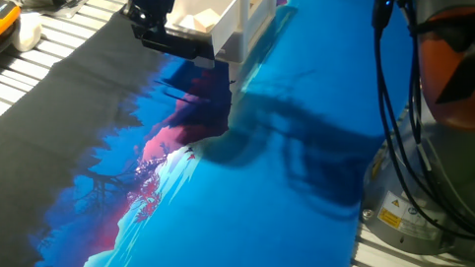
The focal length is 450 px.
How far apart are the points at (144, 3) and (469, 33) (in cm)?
49.2
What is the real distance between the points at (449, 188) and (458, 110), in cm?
19.6
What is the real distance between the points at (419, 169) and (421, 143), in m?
0.039
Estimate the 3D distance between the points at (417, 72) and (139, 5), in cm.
44.9
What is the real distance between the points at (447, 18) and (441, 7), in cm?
1.3
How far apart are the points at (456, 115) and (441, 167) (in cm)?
16.9
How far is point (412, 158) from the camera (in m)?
0.669
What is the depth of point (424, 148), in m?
0.661
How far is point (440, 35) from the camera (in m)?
0.486
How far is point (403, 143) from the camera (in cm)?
68.5
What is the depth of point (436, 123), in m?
0.531
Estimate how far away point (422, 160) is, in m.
0.659
